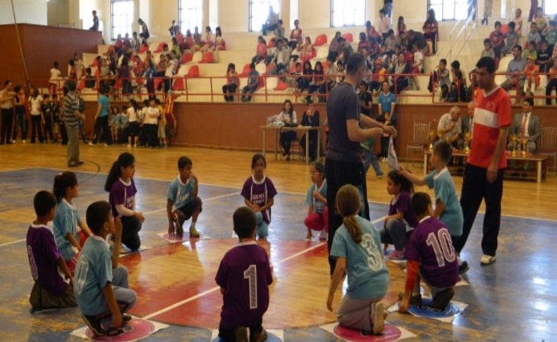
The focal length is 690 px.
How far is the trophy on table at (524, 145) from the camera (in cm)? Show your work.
Endpoints: (523, 137), (525, 155)
Actual span ≈ 36.6 cm
Span in the image = √((525 - 523)² + (155 - 137)²) = 18 px
Distance = focal length · actual span / span in the image = 690 · 36.6 / 18 = 1403.0 cm
